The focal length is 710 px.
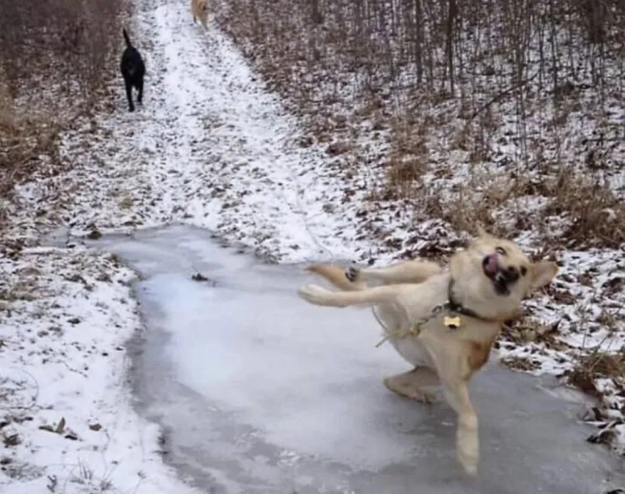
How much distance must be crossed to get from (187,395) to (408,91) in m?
8.43

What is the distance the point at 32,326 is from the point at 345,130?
6.72 m

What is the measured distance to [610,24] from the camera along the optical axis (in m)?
9.36

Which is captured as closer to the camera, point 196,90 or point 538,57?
point 538,57

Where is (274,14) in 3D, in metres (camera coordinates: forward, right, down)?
(21.12, -1.13, -6.95)

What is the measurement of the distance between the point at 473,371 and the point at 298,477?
0.96m

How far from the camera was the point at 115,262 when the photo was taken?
619cm

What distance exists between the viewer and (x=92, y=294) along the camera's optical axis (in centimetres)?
518

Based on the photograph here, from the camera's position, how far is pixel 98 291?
17.3ft

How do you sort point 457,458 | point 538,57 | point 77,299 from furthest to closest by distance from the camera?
1. point 538,57
2. point 77,299
3. point 457,458

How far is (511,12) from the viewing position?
10.9 metres

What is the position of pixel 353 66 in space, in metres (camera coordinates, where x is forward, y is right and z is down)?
(13.73, 0.80, -3.51)

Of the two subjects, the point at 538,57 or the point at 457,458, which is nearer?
the point at 457,458

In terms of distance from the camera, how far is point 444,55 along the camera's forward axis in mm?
11367

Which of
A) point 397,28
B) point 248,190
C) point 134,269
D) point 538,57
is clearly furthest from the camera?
point 397,28

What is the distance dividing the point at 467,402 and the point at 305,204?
4929 mm

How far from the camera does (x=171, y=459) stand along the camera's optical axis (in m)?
3.36

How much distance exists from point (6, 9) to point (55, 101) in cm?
549

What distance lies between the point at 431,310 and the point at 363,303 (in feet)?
1.34

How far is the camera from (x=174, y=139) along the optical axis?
11617 mm

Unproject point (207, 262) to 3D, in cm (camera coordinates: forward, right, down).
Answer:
(642, -96, 14)

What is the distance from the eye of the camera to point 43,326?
4453 mm

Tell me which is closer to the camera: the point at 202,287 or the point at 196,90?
the point at 202,287
